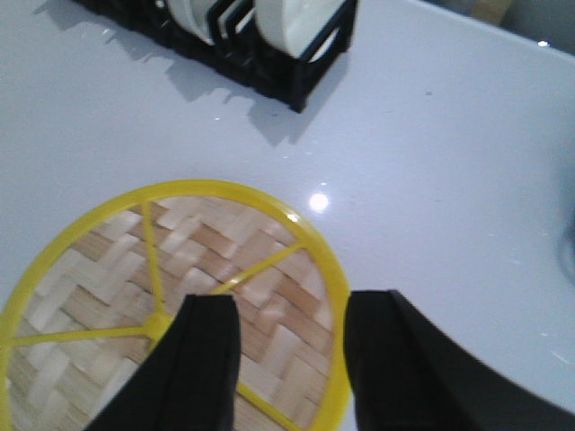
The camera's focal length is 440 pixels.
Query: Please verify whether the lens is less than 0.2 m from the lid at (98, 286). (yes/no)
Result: No
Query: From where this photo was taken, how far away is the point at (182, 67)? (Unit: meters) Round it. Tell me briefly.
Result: In this image, the depth of the point at (182, 67) is roughly 0.53 m.
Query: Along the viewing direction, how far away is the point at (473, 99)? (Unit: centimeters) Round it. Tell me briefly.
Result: The estimated depth of the point at (473, 99) from the camera is 50 cm.
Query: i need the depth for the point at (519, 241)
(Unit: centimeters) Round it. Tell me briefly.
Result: In this image, the depth of the point at (519, 241) is roughly 43 cm.
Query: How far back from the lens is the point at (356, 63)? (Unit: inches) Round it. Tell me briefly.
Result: The point at (356, 63) lies at roughly 21 in from the camera.
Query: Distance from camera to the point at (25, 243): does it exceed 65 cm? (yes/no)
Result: No
